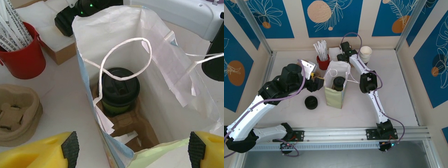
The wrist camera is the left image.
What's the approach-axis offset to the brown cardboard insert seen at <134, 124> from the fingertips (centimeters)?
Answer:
Approximately 25.7 cm.
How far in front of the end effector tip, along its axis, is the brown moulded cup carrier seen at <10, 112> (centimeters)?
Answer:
Approximately 22.8 cm.
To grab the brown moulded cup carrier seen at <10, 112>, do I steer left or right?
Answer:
Left.
